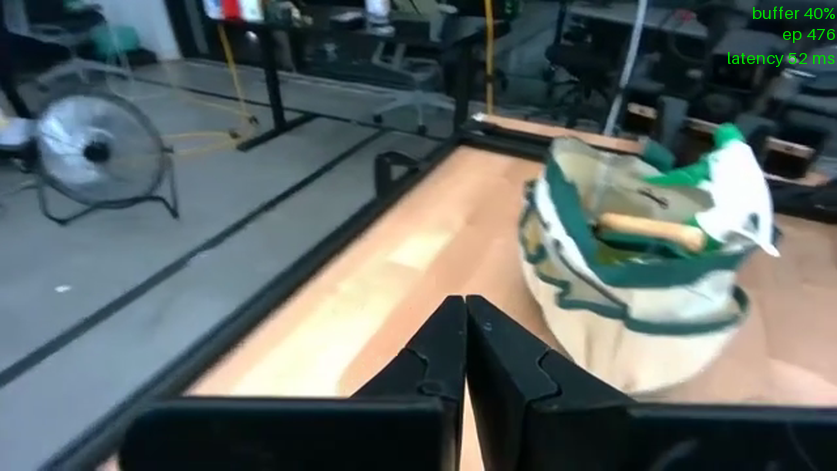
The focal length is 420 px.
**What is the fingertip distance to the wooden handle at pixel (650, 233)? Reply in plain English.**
Straight-line range from the fingertips to the wooden handle at pixel (650, 233): 10.0 in.

